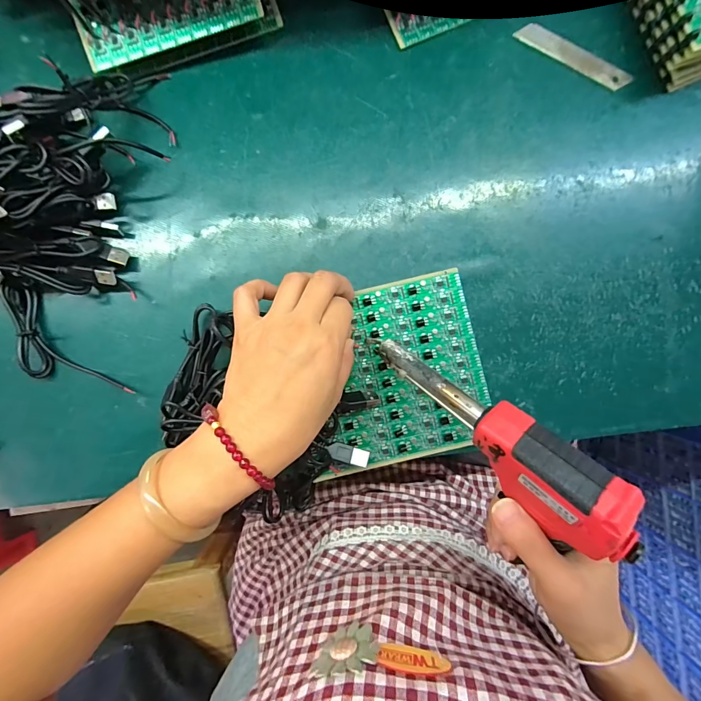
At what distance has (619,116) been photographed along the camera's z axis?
29.7cm

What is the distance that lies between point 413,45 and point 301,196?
15.4cm

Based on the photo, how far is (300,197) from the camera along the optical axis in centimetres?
30.1

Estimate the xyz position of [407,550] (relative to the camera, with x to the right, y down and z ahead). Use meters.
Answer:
(0.048, 0.170, 0.307)

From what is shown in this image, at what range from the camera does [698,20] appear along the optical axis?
0.854 feet

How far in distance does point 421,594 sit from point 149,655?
456mm

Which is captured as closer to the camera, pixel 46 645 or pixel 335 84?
pixel 46 645

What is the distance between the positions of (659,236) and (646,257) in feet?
0.069

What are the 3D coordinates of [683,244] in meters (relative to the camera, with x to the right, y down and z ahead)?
(0.272, -0.086, 0.295)

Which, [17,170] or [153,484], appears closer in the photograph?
[153,484]

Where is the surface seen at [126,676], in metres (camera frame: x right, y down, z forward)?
(-0.287, 0.418, 0.463)

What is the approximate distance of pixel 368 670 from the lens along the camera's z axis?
183 mm

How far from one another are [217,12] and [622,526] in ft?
1.406

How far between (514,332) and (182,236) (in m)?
0.286

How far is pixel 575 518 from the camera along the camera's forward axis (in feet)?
0.608

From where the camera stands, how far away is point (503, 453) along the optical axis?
0.203m

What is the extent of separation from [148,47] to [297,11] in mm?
125

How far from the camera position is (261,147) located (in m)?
0.302

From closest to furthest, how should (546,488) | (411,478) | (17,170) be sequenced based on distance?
(546,488), (17,170), (411,478)

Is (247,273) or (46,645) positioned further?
(247,273)

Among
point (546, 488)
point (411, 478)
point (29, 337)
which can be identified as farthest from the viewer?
point (411, 478)

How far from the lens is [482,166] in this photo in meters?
0.299

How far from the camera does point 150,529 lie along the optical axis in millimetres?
205
